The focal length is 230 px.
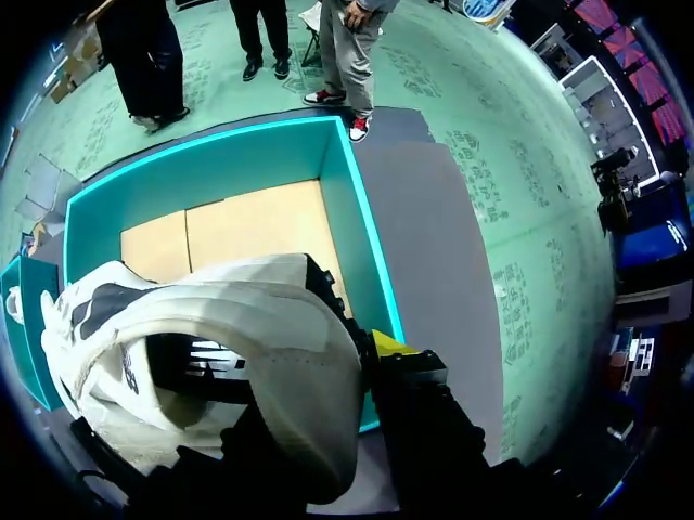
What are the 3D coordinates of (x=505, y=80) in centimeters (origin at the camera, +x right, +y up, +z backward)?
(234.9, 258.6, -218.1)

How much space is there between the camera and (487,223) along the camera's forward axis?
1.432 metres

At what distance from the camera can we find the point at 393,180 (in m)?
0.371

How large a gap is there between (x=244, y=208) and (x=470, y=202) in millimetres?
403

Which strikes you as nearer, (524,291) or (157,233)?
(157,233)

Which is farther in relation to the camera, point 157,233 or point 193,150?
point 157,233

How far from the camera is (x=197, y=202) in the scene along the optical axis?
263 millimetres

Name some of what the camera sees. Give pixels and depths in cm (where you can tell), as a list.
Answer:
- box (218, 163): 20.6 cm
- shoe (251, 326)

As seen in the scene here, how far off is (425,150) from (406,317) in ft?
1.030

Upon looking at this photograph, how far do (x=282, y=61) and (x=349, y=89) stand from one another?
28.35 inches

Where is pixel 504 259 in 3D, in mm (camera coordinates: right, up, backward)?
(1123, -71, -1424)

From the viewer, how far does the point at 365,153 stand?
0.369 metres

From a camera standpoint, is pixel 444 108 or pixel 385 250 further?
pixel 444 108

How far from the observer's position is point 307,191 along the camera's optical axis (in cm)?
32.0

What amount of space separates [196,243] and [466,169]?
170.9 cm

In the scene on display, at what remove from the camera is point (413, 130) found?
141.3 centimetres

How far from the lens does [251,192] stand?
29.9 centimetres

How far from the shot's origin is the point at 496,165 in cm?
158.6
